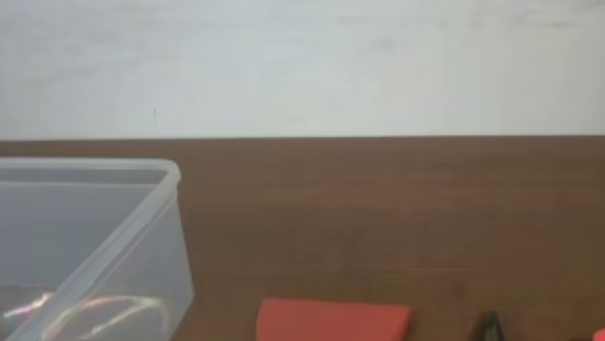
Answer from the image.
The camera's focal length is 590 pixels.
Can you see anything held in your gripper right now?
No, nothing can be seen held in my gripper in this view.
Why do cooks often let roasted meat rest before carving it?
Resting helps the meat keep more of its juices when it is cut.
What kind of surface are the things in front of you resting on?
They are resting on a brown surface that looks like wood.
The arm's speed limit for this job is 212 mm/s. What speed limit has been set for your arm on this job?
The arm's speed limit is 212 mm/s.
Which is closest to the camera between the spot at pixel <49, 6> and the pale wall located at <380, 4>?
The pale wall located at <380, 4>
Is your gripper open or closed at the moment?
I can't tell from this photo, because my gripper's jaws aren't clearly in view.
